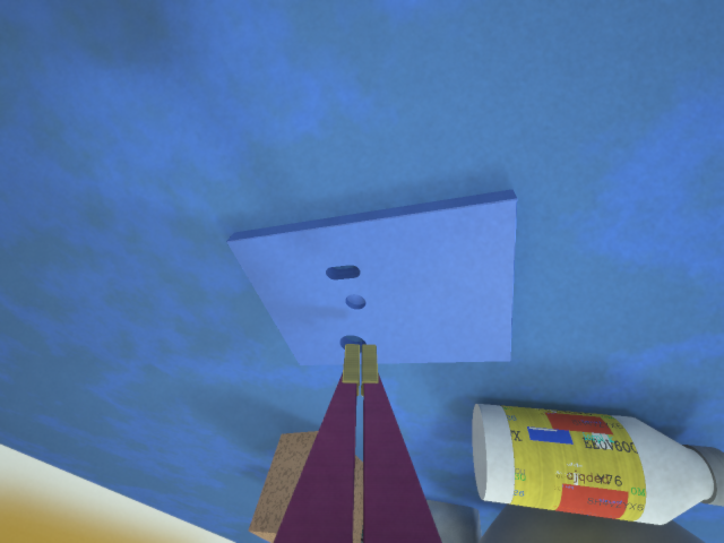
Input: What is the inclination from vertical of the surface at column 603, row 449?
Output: 10 deg
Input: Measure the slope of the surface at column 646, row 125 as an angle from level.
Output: 0 deg
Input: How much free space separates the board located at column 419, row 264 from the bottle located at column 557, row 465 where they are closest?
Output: 0.043 metres
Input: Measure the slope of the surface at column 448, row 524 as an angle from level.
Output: 90 deg
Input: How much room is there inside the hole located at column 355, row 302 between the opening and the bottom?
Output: 0.004 metres
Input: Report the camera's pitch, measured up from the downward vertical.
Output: 40 deg
